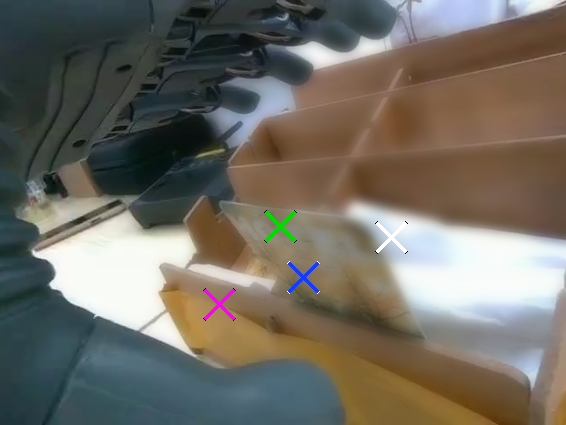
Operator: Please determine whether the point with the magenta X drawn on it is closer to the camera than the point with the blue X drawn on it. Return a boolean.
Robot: false
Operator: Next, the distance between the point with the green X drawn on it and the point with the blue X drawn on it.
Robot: Roughly 1.0 inches in a straight line.
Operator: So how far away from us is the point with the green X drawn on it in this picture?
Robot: The point with the green X drawn on it sits about 4.3 inches away.
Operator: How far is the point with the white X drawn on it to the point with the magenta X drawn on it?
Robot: Around 3.5 inches.
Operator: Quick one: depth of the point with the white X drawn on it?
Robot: The depth is 6.6 inches.
